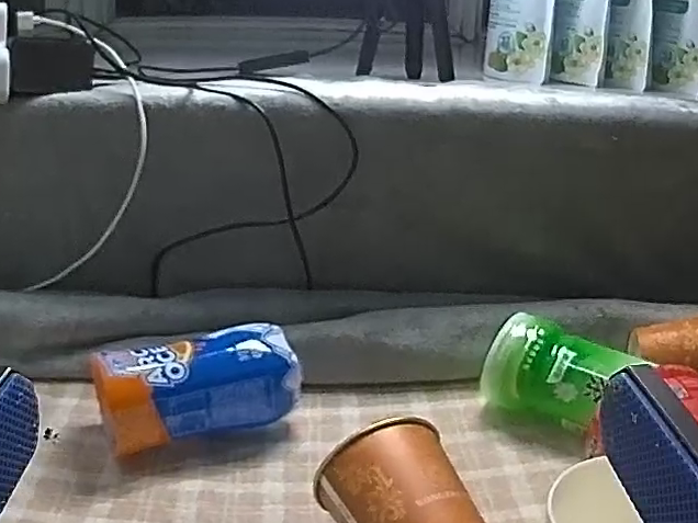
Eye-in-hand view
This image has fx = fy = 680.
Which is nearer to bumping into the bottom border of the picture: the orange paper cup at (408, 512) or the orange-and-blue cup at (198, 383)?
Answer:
the orange paper cup
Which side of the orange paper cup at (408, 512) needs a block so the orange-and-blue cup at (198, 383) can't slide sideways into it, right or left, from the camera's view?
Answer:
left
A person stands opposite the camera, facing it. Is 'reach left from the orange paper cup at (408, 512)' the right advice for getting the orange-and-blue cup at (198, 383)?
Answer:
no
